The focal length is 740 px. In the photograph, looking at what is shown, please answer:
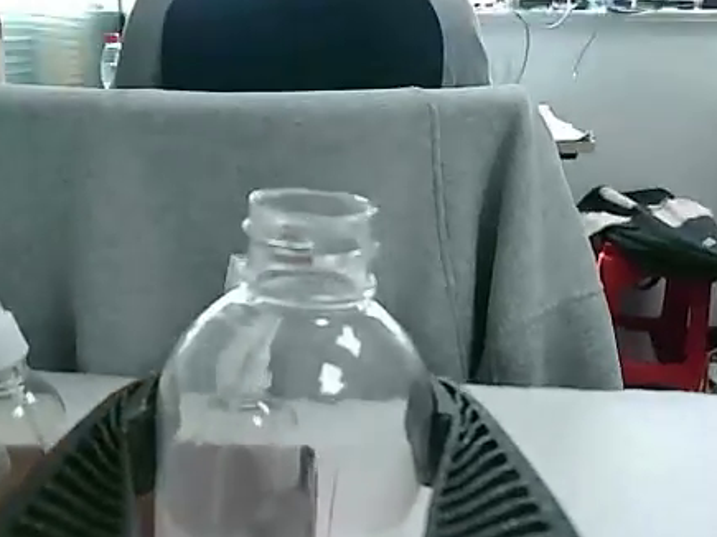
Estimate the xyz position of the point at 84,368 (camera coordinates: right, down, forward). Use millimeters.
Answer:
(-207, 75, 551)

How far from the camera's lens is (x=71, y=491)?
0.317 ft

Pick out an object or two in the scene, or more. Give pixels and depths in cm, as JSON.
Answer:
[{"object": "bottle", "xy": [289, 437], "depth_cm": 11.6}]

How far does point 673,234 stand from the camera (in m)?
1.915

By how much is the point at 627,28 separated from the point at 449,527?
7.121 ft

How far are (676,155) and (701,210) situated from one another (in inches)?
6.98

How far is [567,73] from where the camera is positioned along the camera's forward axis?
2.091 metres

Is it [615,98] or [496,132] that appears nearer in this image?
[496,132]

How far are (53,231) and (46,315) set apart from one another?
0.069m

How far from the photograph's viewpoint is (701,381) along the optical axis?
2050 mm

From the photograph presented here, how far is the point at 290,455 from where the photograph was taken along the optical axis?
117 mm

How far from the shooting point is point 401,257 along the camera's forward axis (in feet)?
1.692

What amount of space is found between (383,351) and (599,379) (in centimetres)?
48.0

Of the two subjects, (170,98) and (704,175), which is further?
(704,175)

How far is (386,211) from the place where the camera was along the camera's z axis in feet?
1.649

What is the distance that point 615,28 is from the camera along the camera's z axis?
2.042 meters

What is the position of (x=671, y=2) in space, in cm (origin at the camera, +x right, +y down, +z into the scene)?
(83.2, -70.9, 205.6)

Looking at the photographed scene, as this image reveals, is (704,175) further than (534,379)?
Yes
